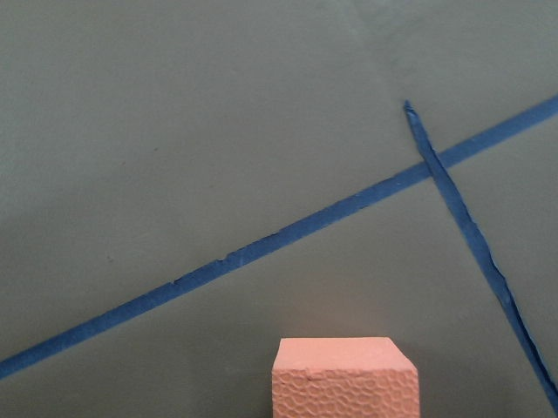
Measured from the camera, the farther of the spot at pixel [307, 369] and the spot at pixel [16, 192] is the spot at pixel [16, 192].
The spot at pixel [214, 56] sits 248 millimeters from the camera.
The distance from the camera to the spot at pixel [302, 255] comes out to 232 millimeters.
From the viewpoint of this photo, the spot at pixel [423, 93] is 237 millimeters away.
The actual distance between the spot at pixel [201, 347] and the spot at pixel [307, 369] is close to 86 millimeters.
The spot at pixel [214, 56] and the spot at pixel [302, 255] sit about 132 millimeters from each other.
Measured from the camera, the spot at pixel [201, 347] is 231 millimeters away.
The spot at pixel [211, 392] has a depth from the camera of 228 millimeters.
